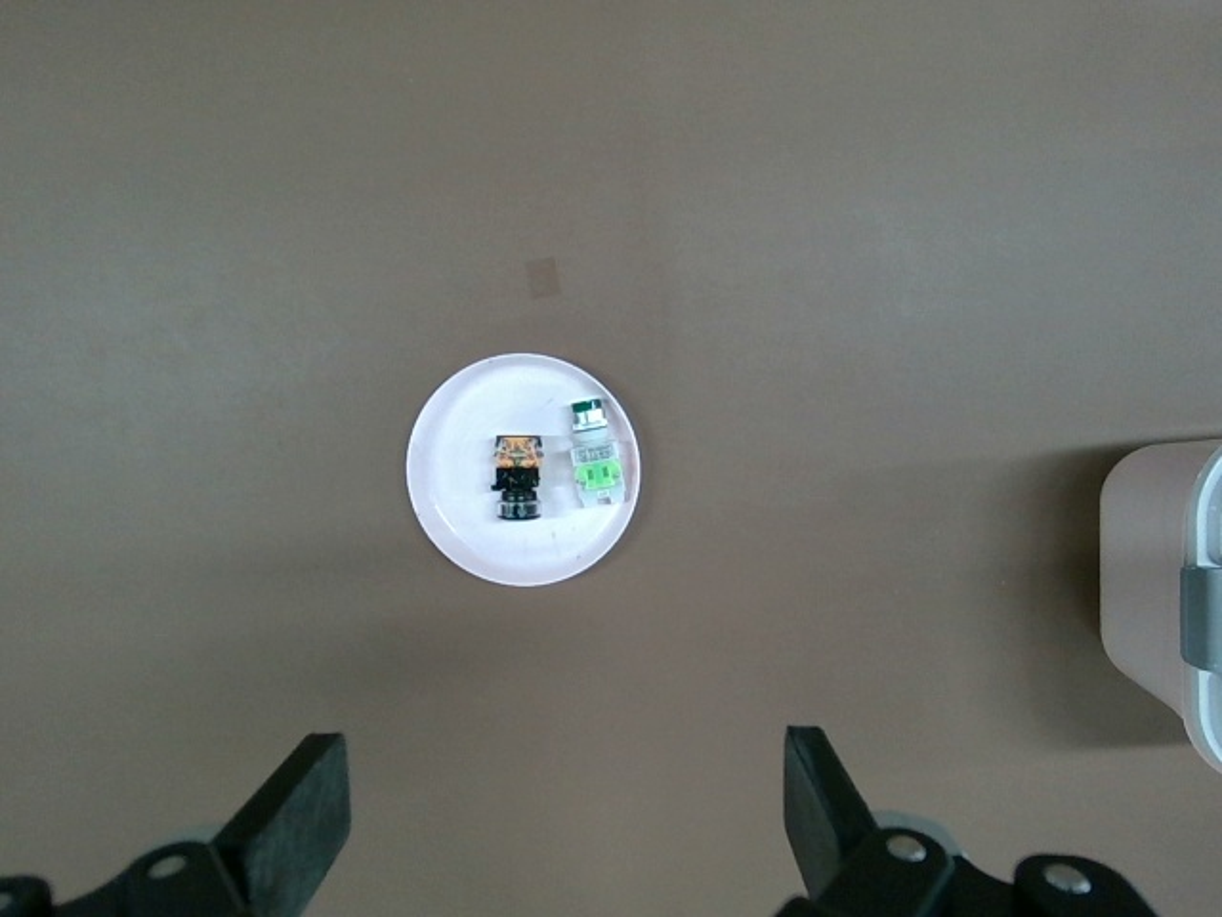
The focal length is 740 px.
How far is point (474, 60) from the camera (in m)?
0.563
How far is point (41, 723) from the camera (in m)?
0.622
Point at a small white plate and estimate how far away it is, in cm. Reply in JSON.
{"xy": [516, 392], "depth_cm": 59.2}
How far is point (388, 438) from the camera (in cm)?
59.6
